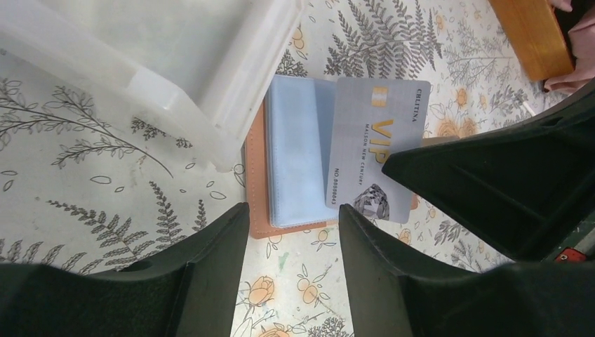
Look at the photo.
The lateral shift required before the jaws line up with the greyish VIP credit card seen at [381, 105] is 5 centimetres right.
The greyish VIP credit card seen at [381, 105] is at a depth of 18 centimetres.
